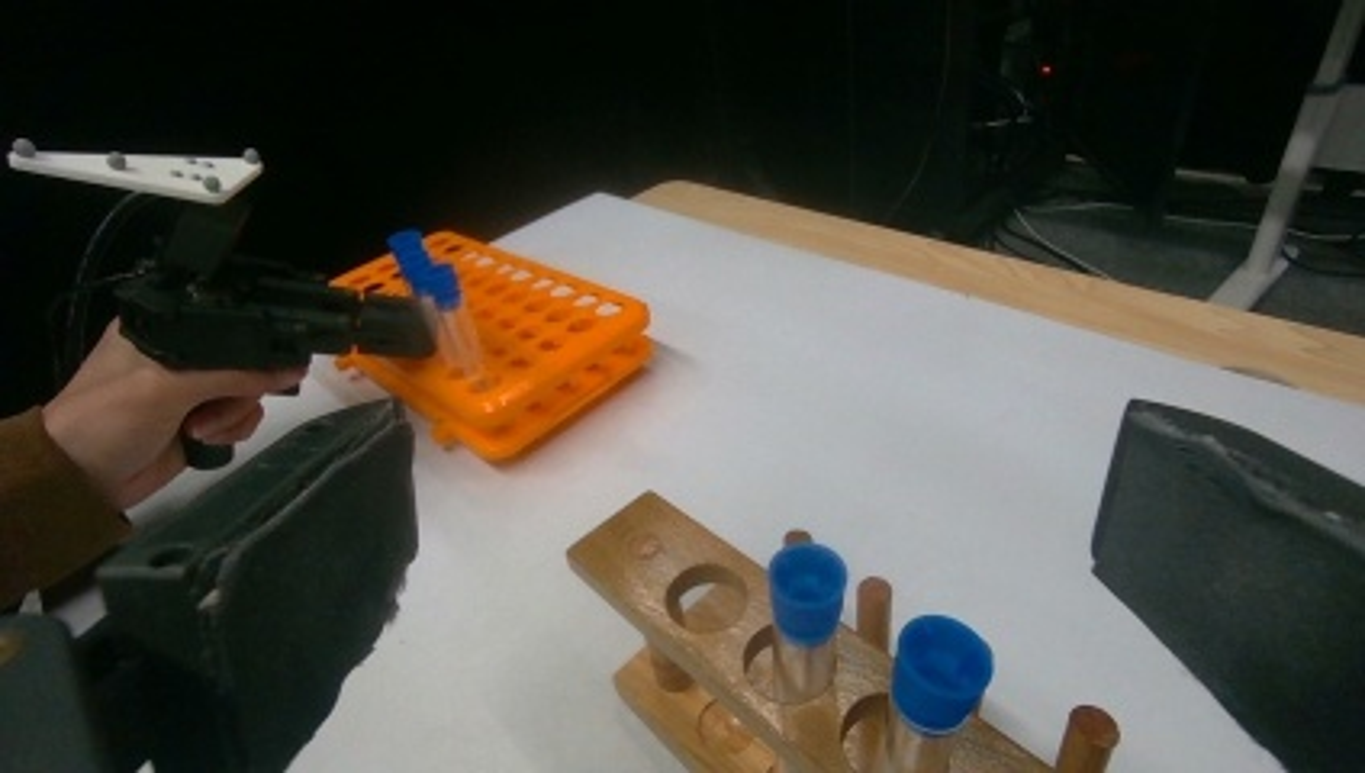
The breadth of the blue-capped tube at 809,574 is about 1.3 centimeters.
